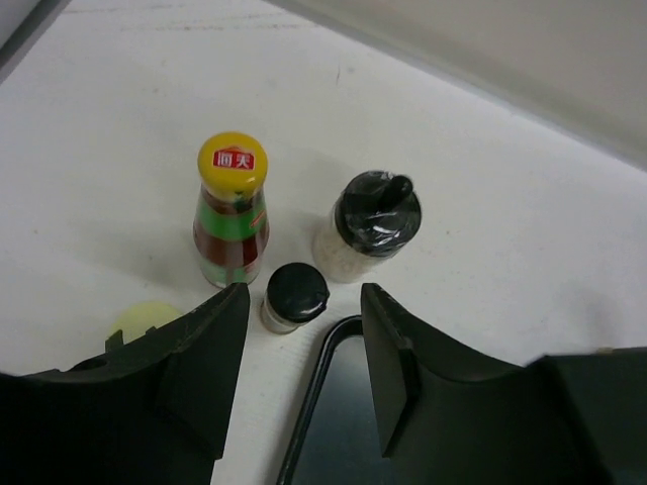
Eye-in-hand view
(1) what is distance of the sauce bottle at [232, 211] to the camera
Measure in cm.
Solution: 20.8
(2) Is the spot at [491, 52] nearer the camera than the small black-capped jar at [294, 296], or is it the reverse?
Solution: small black-capped jar at [294, 296]
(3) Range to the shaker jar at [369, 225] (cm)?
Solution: 28.1
